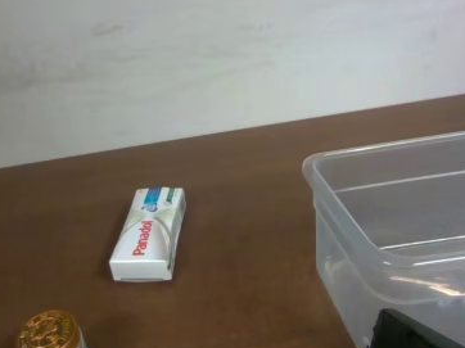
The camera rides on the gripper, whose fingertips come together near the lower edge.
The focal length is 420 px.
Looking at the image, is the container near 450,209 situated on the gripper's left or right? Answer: The container near 450,209 lies to the gripper's right.
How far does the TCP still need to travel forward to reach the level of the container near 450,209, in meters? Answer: The gripper's remaining advance to be level with the container near 450,209 is 0.228 meters.
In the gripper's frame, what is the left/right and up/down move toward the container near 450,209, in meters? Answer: The sideways and vertical offset from the gripper's axis to the container near 450,209 is 0.228 meters to the right and 0.095 meters down.
